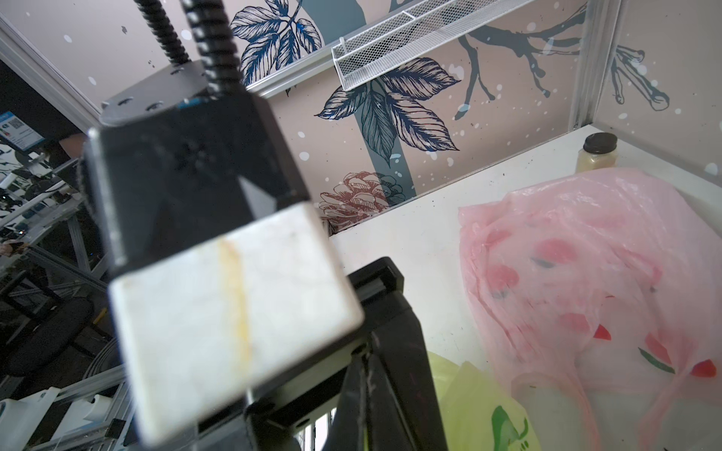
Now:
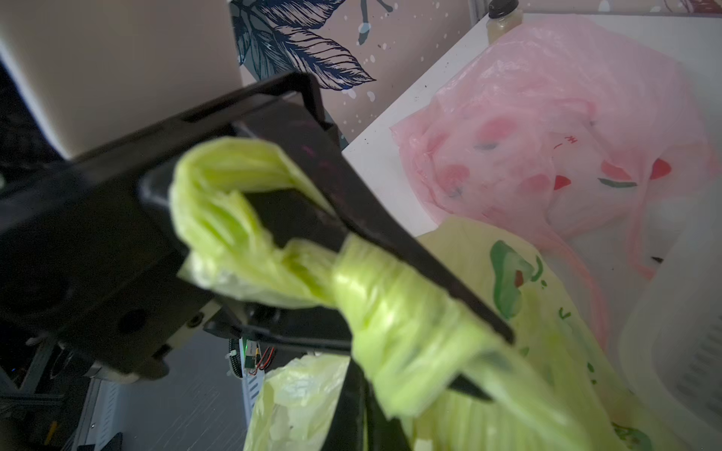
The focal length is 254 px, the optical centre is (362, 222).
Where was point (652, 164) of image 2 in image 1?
[698, 361]
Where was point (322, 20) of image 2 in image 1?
[429, 95]
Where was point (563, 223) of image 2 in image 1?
[589, 373]
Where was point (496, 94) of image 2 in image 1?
[568, 217]
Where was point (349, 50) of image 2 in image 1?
[444, 122]
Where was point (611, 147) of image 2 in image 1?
[663, 322]
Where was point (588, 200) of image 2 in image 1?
[621, 364]
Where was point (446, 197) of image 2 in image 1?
[489, 295]
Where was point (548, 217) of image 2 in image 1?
[578, 360]
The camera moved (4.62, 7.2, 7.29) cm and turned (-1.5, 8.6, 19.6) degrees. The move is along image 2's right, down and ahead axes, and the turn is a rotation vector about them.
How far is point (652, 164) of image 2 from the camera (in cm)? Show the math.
Same point in image 1: (698, 361)
Lens distortion: small, but non-square pixels can throw off triangulation
Depth by eye ~ 28.0 cm
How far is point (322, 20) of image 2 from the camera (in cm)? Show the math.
Same point in image 1: (429, 95)
Lens distortion: small, but non-square pixels can throw off triangulation
Depth by eye ~ 51.5 cm
